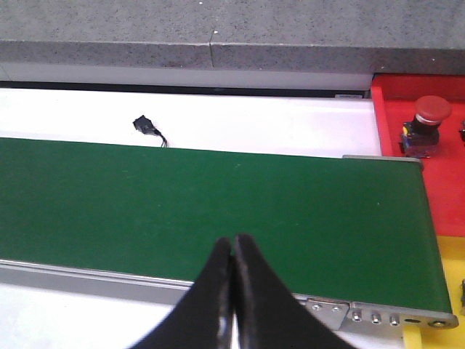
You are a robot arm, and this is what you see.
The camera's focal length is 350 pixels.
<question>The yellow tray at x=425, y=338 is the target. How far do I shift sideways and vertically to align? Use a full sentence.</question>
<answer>Centering the claw on the yellow tray means moving it 17.1 centimeters right and 18.5 centimeters down.</answer>
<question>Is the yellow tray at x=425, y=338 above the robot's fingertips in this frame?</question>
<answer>No.</answer>
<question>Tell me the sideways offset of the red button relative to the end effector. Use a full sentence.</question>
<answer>The side-to-side move that centers the gripper on the red button is 21.8 centimeters right.</answer>
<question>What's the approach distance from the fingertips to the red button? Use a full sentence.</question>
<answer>Projected onto the approach axis, the distance from the fingertips to the red button comes to 28.5 centimeters.</answer>
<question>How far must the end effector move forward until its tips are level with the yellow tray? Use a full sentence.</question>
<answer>The forward distance from the fingertips along the tool axis to the yellow tray is 14.4 centimeters.</answer>
